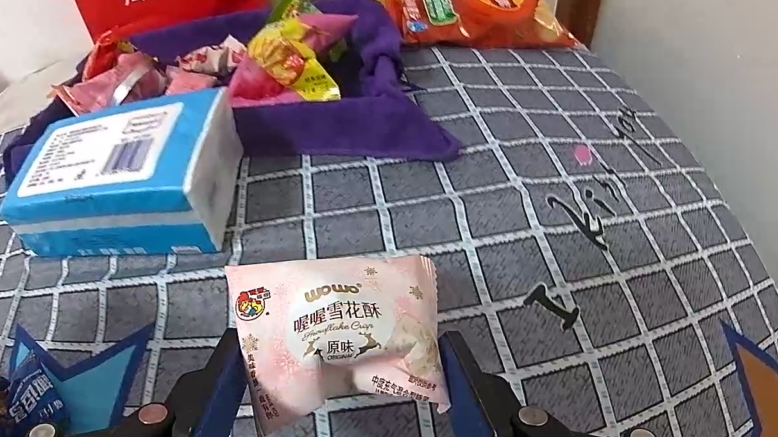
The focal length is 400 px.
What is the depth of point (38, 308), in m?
0.201
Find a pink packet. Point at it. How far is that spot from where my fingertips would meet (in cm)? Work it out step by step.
Where the fingertips would meet: pixel (346, 346), depth ≈ 12.9 cm
Pink packet: pixel (322, 329), depth ≈ 10.1 cm
Ahead = object depth - fingertip depth = 10.1 - 12.9 = -2.8 cm
Right of the fingertips ≈ -0.6 cm
Down from the fingertips ≈ -1.3 cm
Total distance = √(ahead² + right² + down²) = √((-2.8)² + (-0.6)² + (-1.3)²) = 3.1 cm
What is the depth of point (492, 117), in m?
0.273
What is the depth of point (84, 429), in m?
0.152
